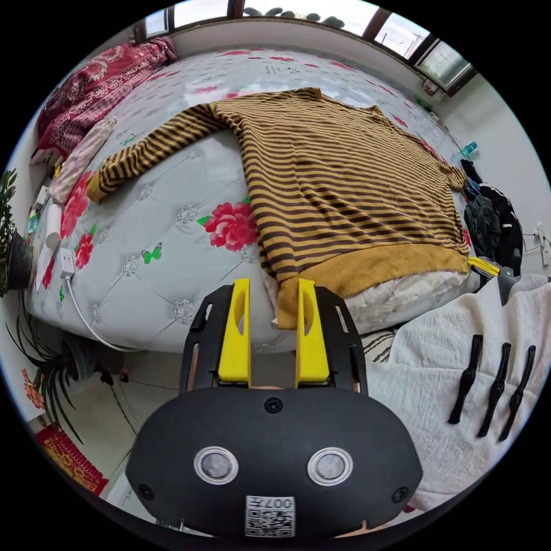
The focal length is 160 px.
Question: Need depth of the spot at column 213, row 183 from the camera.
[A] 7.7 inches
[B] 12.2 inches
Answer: [A]

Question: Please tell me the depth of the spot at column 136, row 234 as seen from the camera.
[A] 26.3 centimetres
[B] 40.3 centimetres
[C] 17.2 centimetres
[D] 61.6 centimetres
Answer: [C]

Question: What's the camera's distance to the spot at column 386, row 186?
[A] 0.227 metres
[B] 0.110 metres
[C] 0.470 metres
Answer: [A]

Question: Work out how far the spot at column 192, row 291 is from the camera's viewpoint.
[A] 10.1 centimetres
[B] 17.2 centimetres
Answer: [B]

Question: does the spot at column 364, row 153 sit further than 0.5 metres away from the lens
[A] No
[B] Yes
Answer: [A]

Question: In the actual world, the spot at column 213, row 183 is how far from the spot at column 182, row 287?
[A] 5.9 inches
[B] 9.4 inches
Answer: [A]

